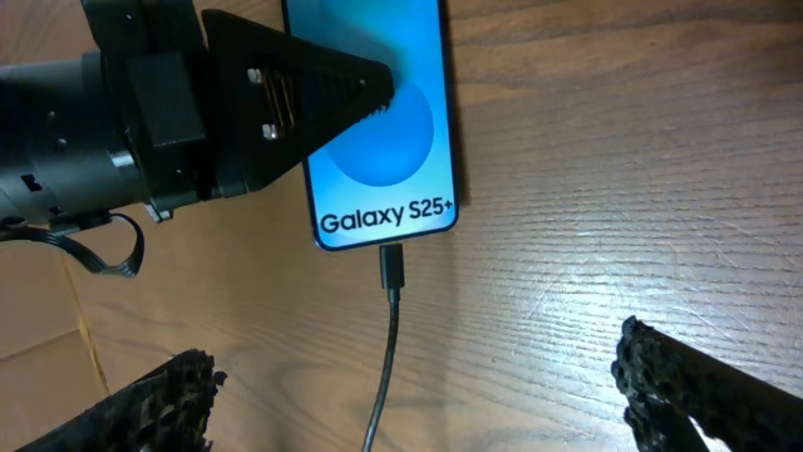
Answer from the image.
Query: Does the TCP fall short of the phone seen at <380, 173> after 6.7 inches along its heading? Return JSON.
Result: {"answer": false}
